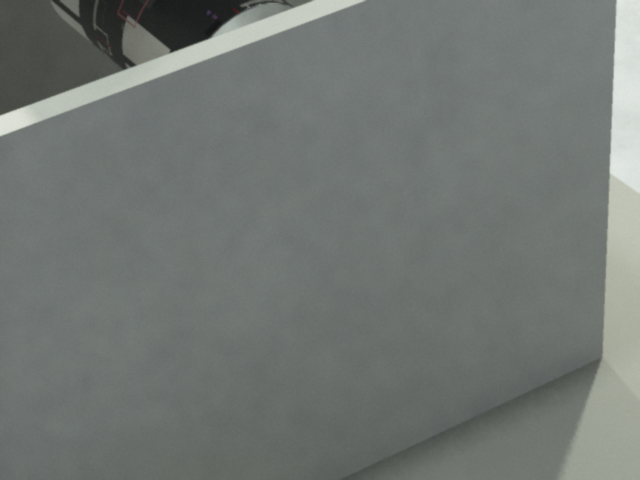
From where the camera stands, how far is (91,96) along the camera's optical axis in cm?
96.6

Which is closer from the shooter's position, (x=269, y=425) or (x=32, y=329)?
(x=32, y=329)

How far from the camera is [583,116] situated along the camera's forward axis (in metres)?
1.118

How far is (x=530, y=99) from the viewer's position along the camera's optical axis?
1.094 m

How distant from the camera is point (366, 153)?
105.4cm

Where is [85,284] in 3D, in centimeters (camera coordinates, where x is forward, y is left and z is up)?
(100.1, 8.5, -1.6)

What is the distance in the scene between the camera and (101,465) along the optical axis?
3.439 ft

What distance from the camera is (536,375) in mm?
1177

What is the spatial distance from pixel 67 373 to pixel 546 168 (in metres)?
0.226

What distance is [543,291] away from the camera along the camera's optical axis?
1154 millimetres

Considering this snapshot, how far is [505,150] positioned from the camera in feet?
3.608

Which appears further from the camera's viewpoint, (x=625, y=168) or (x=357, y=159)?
(x=625, y=168)

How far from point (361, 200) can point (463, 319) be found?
0.307ft

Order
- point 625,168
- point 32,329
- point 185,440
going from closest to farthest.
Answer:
point 32,329 → point 185,440 → point 625,168

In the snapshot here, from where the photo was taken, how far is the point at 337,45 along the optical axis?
3.344 feet

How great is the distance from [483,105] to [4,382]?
222 mm

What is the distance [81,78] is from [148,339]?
0.328 meters

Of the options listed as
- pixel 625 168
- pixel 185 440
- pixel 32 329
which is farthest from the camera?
pixel 625 168

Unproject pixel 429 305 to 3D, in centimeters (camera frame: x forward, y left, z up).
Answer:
(111.6, -4.4, -2.7)

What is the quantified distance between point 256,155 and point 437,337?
0.147m

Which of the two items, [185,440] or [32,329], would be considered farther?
[185,440]

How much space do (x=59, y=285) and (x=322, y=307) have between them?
0.129 meters

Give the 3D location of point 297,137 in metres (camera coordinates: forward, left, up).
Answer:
(1.029, 0.008, 0.038)
